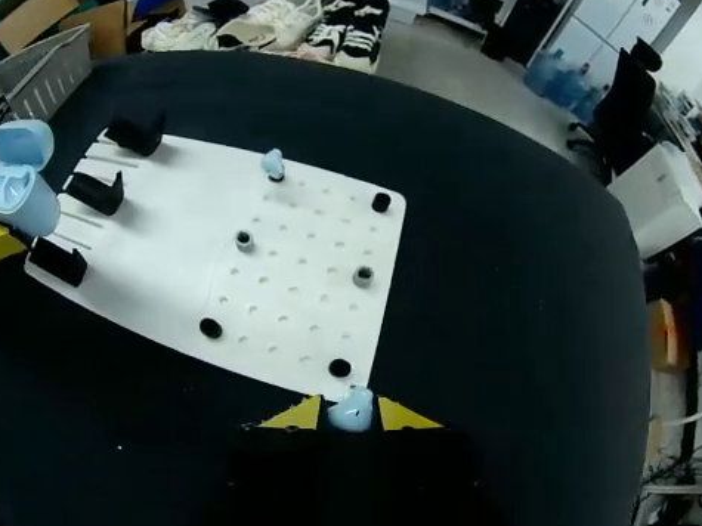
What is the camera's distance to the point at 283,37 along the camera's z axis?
645mm

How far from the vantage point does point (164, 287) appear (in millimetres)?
177

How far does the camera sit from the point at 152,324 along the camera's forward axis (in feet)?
0.547

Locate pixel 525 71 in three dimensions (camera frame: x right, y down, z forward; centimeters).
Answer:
(162.9, -183.6, 219.8)

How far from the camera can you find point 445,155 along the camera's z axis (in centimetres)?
28.3

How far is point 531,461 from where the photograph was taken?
7.11 inches

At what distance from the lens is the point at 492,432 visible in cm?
18.7

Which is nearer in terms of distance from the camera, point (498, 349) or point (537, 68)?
point (498, 349)

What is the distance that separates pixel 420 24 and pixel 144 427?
3096mm

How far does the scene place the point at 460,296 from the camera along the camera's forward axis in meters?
0.224

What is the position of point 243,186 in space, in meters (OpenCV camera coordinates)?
(-0.079, -0.057, 0.216)

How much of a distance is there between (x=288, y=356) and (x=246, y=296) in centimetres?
4.6

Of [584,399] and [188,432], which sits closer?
[188,432]

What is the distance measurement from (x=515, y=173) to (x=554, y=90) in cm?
261.8

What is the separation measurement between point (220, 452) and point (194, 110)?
29.5 centimetres

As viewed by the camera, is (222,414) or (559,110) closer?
(222,414)

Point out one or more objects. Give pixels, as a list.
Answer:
- small light blue earbud [348,411]

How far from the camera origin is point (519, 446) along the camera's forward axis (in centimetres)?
18.5
